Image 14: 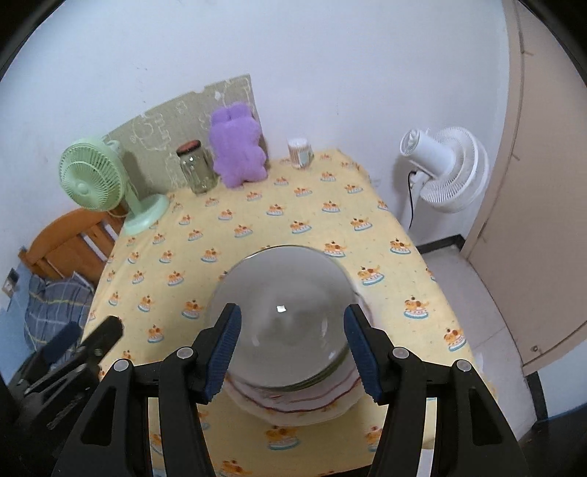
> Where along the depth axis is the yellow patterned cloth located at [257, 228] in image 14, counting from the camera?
Its depth is about 17.6 inches.
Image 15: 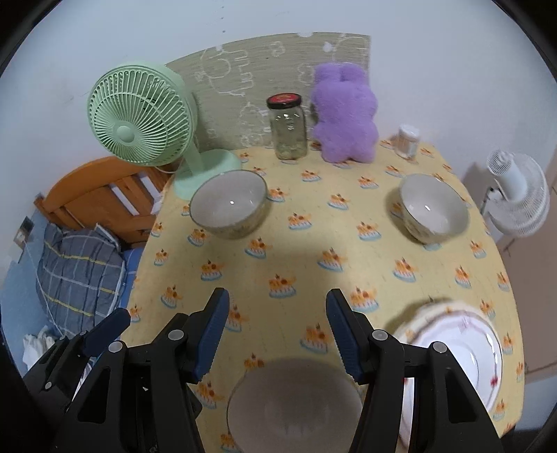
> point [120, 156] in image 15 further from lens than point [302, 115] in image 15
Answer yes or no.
No
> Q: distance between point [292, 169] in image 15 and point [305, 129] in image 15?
Around 3.7 inches.
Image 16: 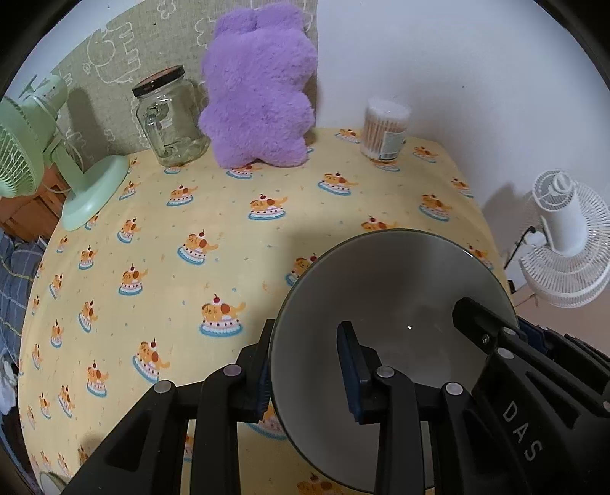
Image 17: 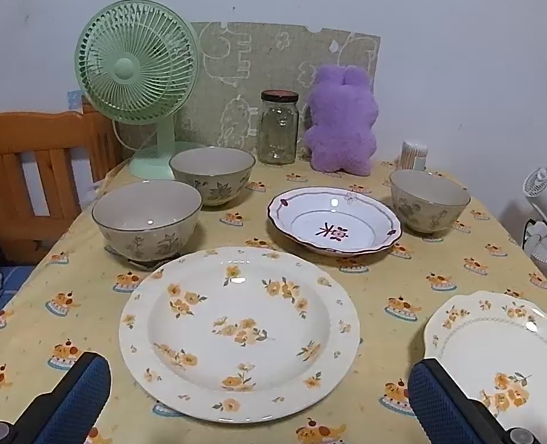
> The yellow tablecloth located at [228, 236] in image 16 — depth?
About 8.5 inches.
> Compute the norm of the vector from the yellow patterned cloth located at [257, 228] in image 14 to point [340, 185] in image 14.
8.6 inches
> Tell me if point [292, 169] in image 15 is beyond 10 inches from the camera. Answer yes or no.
Yes
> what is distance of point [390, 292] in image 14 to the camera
The camera is 12.1 inches from point [390, 292] in image 14.
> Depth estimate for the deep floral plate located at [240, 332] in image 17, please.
Roughly 12.4 inches.
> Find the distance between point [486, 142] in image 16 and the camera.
Close to 11.7 inches.
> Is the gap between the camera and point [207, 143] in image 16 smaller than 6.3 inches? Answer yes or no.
No
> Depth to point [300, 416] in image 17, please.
9.6 inches.
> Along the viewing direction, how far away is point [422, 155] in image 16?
Around 11.2 inches.
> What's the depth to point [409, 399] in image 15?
It's 5.9 inches away.
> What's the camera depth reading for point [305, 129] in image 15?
I'd say 16.2 inches.
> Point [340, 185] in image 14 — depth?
I'd say 19.8 inches.
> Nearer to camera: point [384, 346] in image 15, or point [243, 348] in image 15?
Point [384, 346] in image 15 is closer.
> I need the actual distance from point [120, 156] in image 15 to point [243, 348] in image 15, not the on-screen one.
Estimated: 15.0 inches.
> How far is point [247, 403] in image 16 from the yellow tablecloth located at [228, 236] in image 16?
approx 7.0 inches
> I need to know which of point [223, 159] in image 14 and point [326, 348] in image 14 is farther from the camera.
I'd go with point [223, 159] in image 14.
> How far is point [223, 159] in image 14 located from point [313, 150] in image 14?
It comes to 11.0 inches.
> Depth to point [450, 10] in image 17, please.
Looks like 24.3 inches.
